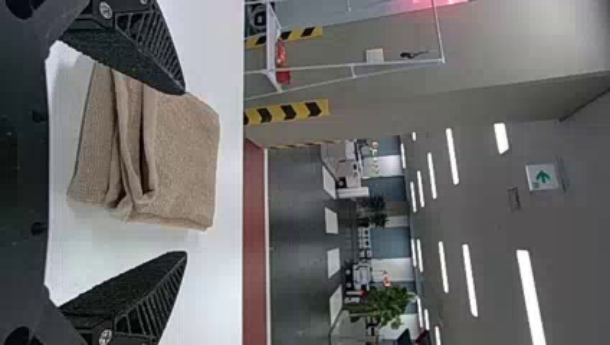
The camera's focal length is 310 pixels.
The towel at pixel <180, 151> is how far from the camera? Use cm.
39 cm or so.
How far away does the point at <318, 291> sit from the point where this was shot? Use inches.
Its depth is about 208 in.
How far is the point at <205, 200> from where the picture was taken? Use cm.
It's roughly 43 cm from the lens.
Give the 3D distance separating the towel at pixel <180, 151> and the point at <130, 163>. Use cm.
My estimate is 9 cm.
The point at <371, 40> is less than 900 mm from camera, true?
no
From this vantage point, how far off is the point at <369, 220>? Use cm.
Estimated at 1325 cm.
